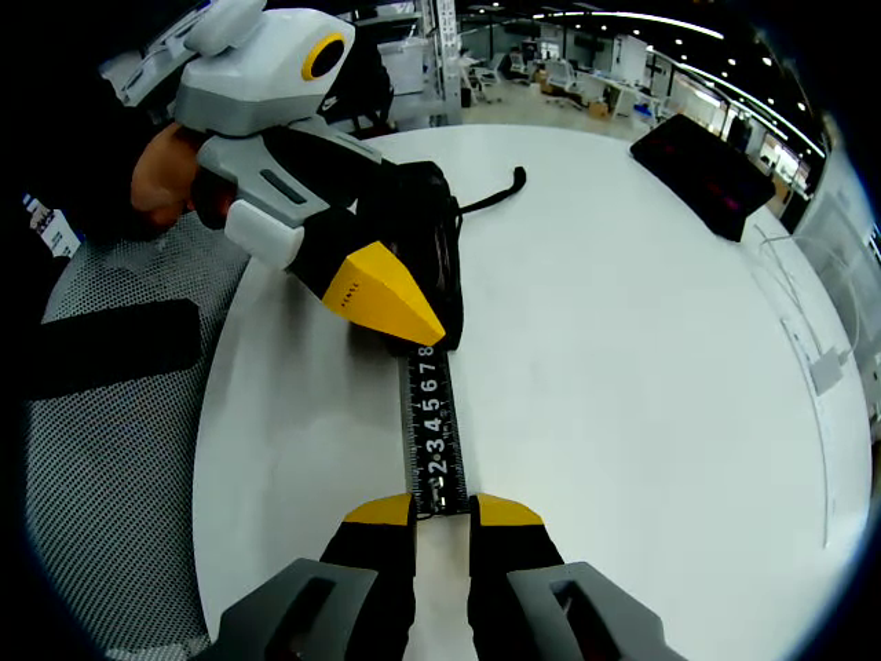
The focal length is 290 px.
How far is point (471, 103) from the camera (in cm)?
226.2
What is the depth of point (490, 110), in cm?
215.7
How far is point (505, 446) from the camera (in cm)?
13.8
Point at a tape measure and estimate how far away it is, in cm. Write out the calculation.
Pixel: (435, 468)
Edge pixels: (403, 435), (458, 427)
Apparent size = √((458 - 403)² + (435 - 427)²) = 56 px
Physical size ≈ 2.3 cm
Depth = focal length · physical size / apparent size = 290 · 2.3 / 56 = 11.9 cm
